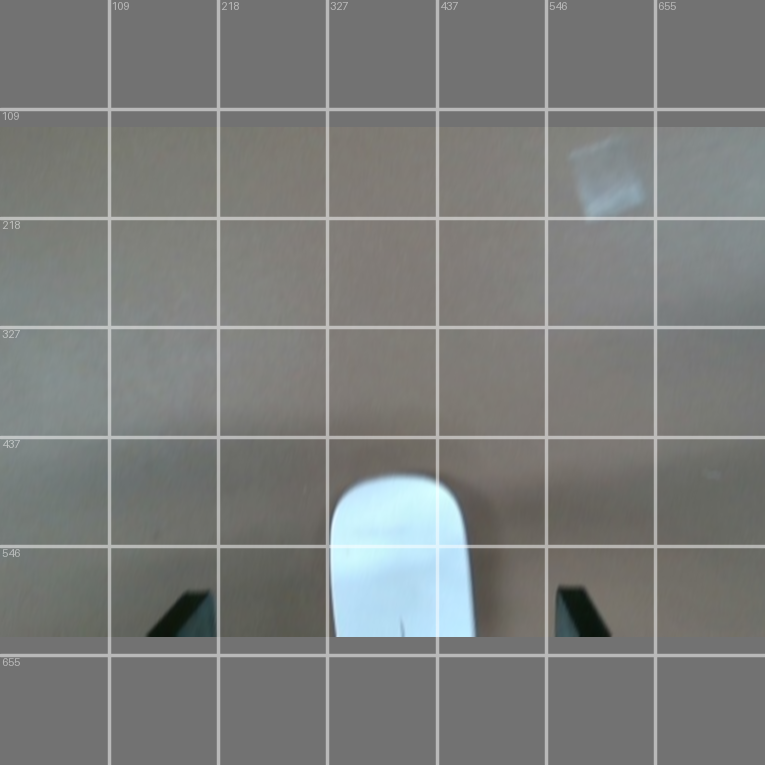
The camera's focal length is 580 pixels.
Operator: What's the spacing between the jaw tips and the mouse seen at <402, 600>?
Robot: 9 cm
